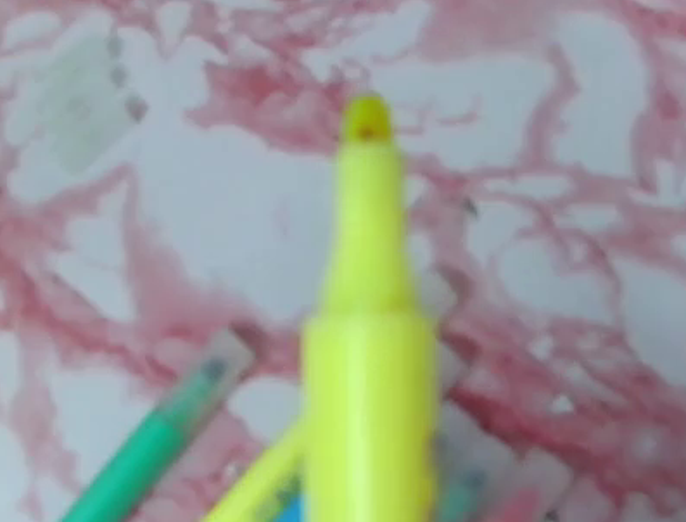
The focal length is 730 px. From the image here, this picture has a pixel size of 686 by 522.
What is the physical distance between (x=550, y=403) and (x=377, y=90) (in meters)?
0.133

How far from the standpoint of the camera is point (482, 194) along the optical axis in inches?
9.57

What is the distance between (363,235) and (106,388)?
18.2 cm

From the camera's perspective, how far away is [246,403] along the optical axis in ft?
0.745

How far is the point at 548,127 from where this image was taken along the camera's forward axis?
0.820 feet

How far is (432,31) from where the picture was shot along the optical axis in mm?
278

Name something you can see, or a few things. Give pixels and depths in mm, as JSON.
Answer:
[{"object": "yellow pen", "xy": [367, 365], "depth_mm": 78}]

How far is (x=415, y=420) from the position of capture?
0.078 meters

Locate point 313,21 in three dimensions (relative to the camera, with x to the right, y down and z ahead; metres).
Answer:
(-0.013, -0.100, 0.291)

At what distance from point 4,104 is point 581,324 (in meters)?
0.268

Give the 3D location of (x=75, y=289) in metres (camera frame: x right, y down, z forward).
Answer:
(-0.100, 0.011, 0.257)

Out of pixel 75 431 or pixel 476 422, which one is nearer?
pixel 476 422

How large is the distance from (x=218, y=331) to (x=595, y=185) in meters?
0.137

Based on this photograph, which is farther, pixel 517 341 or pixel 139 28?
pixel 139 28

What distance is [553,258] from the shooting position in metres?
0.229

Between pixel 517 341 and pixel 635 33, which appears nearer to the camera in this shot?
pixel 517 341

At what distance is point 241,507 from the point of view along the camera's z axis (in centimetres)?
20.0

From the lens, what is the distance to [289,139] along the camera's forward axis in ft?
0.878
